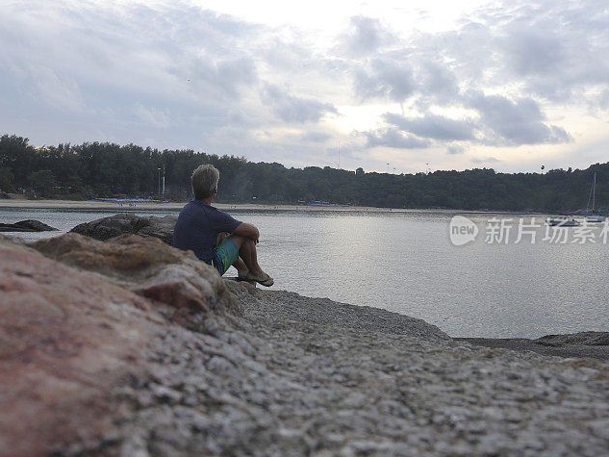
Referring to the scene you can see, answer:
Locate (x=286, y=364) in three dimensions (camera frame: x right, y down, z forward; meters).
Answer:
(-0.12, 0.89, 2.93)

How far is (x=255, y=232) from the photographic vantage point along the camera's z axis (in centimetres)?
575

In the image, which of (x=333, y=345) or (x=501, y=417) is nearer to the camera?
(x=501, y=417)

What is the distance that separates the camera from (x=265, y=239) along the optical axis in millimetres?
25219

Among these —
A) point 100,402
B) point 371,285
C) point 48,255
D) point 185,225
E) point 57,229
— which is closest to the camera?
point 100,402

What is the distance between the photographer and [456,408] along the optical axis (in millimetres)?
2457

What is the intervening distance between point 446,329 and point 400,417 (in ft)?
22.2

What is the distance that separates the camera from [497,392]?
271 centimetres

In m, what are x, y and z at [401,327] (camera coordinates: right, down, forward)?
(1.44, 1.49, 6.78)

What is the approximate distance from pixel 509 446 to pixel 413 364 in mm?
1214

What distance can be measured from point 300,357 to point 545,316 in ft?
31.0

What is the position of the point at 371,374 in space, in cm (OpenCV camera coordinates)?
(44, 96, 296)

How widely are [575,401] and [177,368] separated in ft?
7.16

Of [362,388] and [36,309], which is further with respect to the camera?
[362,388]

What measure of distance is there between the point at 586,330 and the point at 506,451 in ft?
29.4

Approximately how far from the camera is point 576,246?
3135 centimetres

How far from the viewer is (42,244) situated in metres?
3.56

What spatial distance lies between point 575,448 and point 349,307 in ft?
18.9

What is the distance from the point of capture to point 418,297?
456 inches

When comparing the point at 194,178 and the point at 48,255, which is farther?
the point at 194,178

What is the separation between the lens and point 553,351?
614 cm

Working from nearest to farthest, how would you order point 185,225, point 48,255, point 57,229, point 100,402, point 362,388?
point 100,402, point 362,388, point 48,255, point 185,225, point 57,229

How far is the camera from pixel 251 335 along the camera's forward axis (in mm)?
3438
